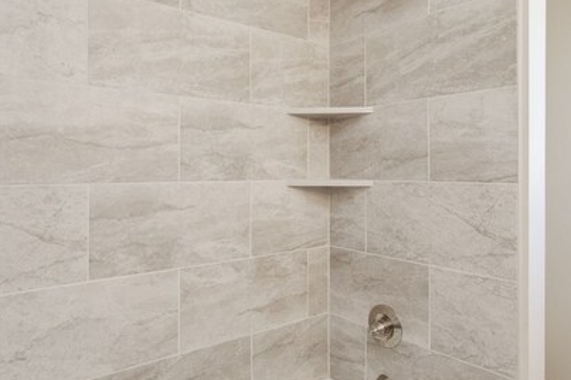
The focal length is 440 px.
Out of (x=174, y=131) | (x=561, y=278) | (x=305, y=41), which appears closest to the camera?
(x=174, y=131)

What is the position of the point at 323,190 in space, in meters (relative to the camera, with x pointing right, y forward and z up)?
(0.15, 1.77, -0.01)

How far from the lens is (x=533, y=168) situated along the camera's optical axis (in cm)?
121

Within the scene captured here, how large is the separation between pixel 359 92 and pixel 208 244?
2.58 ft

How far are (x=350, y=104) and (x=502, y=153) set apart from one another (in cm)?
61

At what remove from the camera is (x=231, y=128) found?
1.51 meters

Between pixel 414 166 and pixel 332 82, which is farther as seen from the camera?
pixel 332 82

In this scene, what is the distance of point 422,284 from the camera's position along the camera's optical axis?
56.6 inches

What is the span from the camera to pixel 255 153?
5.18 feet

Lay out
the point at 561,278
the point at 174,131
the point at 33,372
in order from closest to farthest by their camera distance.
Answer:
the point at 33,372 < the point at 174,131 < the point at 561,278

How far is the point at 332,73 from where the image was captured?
70.6 inches

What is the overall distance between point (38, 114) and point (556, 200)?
241cm

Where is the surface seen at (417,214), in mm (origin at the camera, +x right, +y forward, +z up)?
(432, 1460, -83)

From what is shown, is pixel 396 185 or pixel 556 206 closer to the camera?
pixel 396 185

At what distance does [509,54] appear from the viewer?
1.26 metres

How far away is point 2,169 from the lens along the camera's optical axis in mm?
1100

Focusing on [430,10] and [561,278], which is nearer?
[430,10]

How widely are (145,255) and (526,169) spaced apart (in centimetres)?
110

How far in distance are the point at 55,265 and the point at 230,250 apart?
1.78ft

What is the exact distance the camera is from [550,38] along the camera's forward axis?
243 cm

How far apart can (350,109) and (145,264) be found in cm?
86

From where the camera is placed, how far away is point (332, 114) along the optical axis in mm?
1649

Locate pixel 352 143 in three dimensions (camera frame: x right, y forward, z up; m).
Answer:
(0.25, 1.70, 0.17)
